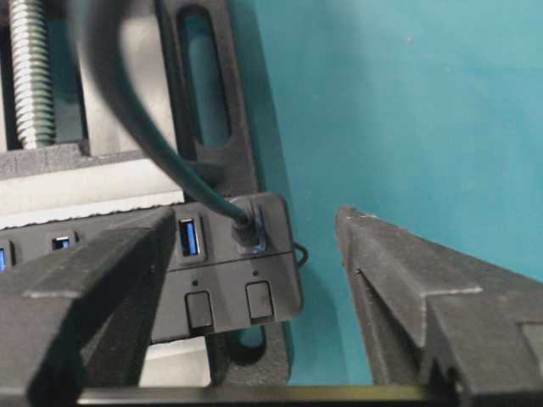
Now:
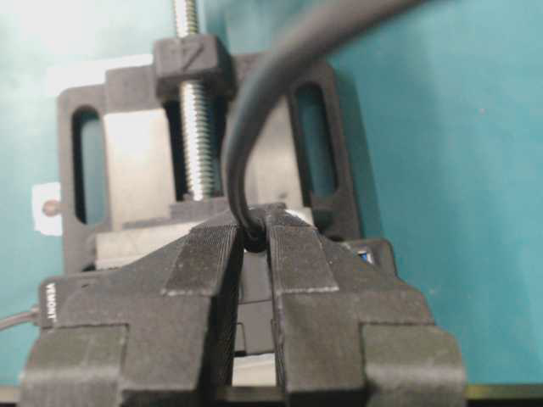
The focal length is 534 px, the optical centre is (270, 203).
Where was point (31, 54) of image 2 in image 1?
out of view
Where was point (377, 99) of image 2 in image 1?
[282, 27]
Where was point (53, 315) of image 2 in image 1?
out of view
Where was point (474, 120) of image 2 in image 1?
[400, 52]
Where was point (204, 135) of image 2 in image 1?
[39, 64]
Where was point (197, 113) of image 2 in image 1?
[30, 35]
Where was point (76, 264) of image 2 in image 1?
out of view
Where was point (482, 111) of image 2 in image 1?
[409, 40]
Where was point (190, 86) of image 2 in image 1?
[22, 1]
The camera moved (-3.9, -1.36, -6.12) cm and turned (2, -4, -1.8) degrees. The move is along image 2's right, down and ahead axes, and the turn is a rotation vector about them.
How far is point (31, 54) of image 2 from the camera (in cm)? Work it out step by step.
Same point in image 1: out of view, so can't triangulate
Depth by eye ~ 32.9 cm
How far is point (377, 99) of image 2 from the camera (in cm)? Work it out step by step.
Same point in image 1: (282, 27)
Lens distortion: small
With the camera's turn undone = (282, 27) rotated by (-2, 4, 1.8) degrees = (324, 48)
Shift in x = 324 - 377 = -53 px
Pixels from centre = 324 - 270 = 54 px
Depth = (focal length * move right - pixels from centre * move ahead) / shift = (534 * (-3.9) - 54 * (-6.12)) / (-53) = (-2082.6 - (-330.48)) / (-53) = -1752.12 / (-53) = 33.1 cm
